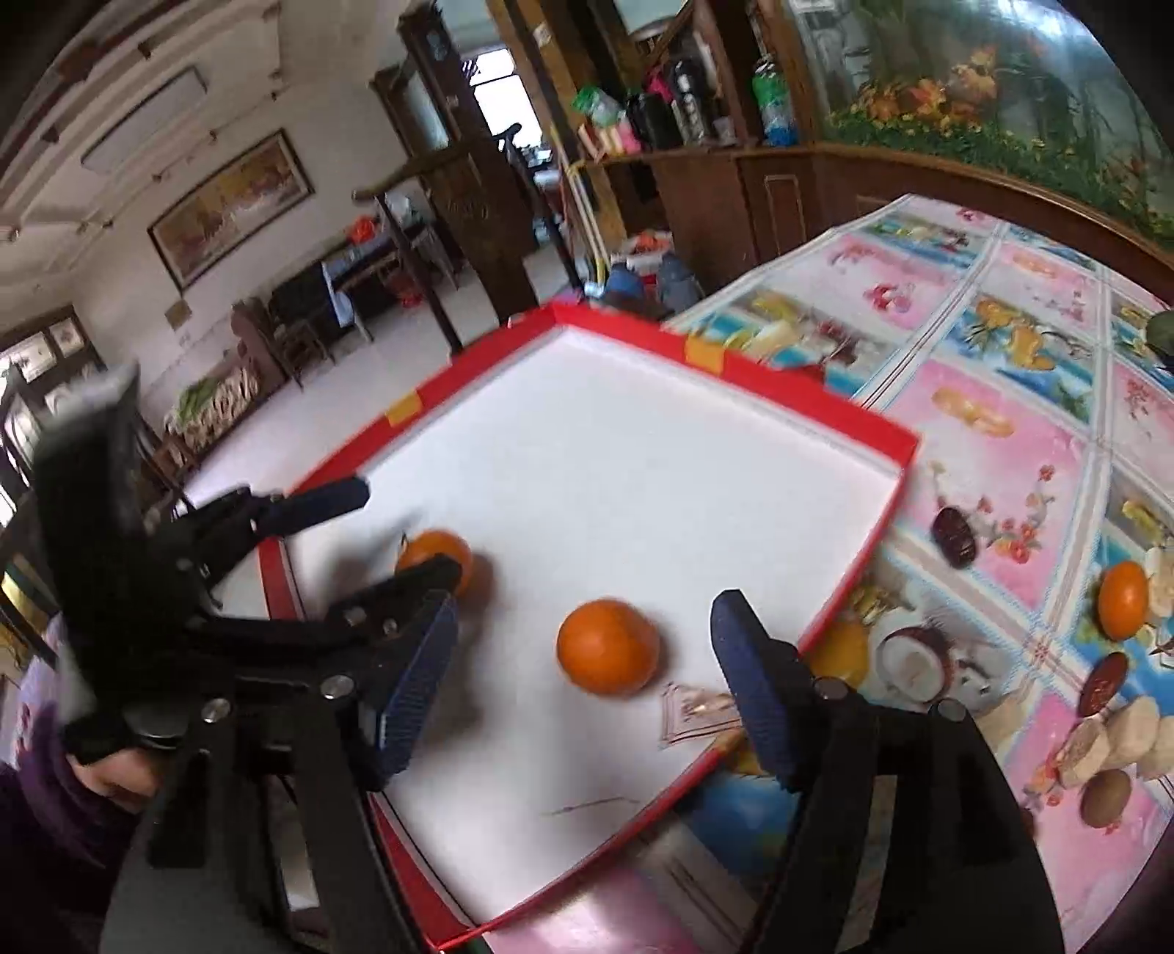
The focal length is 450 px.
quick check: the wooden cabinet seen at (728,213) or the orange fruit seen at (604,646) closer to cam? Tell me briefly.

Going with the orange fruit.

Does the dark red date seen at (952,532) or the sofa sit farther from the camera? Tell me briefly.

That's the sofa.

